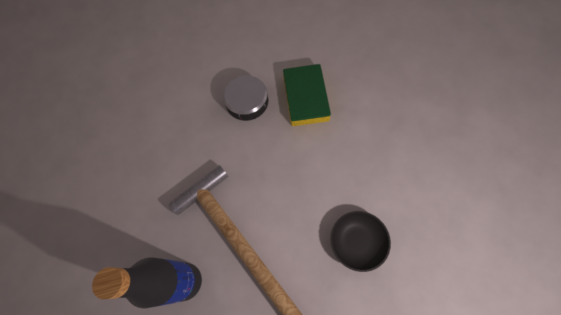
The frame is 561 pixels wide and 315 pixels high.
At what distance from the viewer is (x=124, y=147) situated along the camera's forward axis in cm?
63.2

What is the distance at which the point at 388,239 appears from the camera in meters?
0.523

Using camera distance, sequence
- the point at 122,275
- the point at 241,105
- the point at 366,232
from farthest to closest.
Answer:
the point at 241,105 → the point at 366,232 → the point at 122,275

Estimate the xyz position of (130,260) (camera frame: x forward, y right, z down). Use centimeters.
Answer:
(55.7, -25.5, 17.6)

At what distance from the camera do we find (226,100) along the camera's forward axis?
0.616 metres

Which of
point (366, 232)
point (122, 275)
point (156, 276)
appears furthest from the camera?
point (366, 232)

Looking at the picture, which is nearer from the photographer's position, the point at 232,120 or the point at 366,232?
the point at 366,232

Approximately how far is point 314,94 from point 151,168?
0.335 m

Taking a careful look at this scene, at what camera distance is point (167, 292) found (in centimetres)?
40.5

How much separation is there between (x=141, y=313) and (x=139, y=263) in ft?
0.607

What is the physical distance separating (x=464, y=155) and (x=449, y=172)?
45mm

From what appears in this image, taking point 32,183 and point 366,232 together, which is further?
point 32,183

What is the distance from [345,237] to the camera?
21.56 inches

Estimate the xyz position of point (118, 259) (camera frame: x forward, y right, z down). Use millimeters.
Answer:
(559, -276, 173)

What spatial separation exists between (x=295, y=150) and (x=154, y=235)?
290 millimetres

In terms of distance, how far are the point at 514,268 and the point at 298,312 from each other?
1.148ft

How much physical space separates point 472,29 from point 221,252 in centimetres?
67.2

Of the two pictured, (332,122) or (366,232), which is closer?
(366,232)

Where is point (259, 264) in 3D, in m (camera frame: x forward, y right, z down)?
(0.522, -0.033, 0.170)

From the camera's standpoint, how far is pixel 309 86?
62.5 cm

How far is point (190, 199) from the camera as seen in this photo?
0.564m

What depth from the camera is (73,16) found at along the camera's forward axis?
0.756 metres

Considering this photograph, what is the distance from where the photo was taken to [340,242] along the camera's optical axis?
1.782 ft
